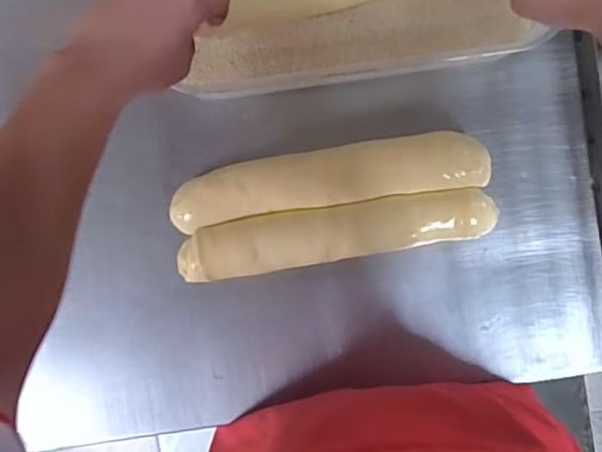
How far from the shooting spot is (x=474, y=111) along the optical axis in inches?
23.18

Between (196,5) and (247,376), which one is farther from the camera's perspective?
(247,376)

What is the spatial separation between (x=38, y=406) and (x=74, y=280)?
129 mm

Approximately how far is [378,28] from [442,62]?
8.8 cm

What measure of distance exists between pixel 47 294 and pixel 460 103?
425 mm

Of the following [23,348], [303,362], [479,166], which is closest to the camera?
[23,348]

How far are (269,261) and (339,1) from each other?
0.262 meters

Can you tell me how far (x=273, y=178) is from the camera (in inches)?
21.82

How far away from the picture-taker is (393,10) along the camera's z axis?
1.870 feet

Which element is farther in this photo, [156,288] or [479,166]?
[156,288]

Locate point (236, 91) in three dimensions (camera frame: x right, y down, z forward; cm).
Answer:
(-5.8, -12.1, 53.1)

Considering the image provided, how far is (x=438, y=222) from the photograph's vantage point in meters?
0.556

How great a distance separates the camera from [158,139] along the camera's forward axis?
1.961ft

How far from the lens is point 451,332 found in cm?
59.9

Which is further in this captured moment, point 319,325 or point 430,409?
point 319,325

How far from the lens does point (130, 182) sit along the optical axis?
605 millimetres

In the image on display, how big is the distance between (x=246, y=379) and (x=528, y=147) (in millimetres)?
370

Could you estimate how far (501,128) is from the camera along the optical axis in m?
0.587

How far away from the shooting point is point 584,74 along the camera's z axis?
0.587 metres

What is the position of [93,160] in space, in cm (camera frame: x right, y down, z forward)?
(-14.0, -4.4, 39.7)

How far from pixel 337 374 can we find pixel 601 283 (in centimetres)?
28.2

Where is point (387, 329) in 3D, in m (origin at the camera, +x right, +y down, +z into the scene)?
(0.089, 0.106, 0.604)

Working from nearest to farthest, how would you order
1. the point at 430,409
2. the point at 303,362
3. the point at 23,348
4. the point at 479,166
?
the point at 23,348
the point at 430,409
the point at 479,166
the point at 303,362
